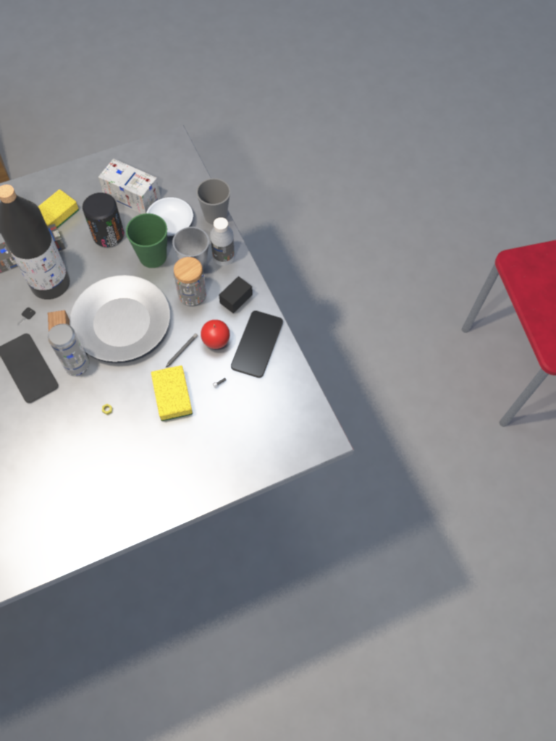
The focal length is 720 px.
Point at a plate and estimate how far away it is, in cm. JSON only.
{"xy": [120, 318], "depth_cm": 157.4}
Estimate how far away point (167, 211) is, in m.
1.700
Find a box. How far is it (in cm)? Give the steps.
Location: (235, 294)
Edges: (223, 306), (247, 283)
Apparent size = sqrt((247 - 223)**2 + (306 - 283)**2) = 33 px
Actual size ~ 7.3 cm
Distance = focal length * actual size / apparent size = 720 * 7.3 / 33 = 159.3 cm
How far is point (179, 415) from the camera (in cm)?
146.7
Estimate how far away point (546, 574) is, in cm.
228.3
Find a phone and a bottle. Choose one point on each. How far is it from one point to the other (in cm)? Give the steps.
Phone: pixel (27, 368), depth ~ 151.2 cm
Bottle: pixel (32, 245), depth ~ 142.3 cm
Gap in the image plane ~ 24.5 cm
Depth gap = 151.2 - 142.3 = 8.9 cm
Total distance = sqrt(gap in the image plane**2 + depth gap**2) = sqrt(24.5**2 + 8.9**2) = 26.1 cm
